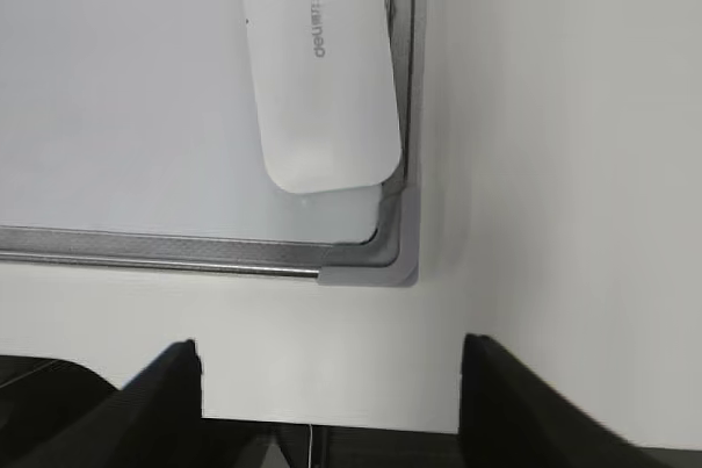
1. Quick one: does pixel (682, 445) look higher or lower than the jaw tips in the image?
Lower.
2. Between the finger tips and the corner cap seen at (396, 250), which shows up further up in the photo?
The corner cap seen at (396, 250).
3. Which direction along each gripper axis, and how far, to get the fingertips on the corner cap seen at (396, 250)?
Right: 35mm; down: 36mm; forward: 147mm.
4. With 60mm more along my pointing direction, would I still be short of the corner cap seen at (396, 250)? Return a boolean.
True
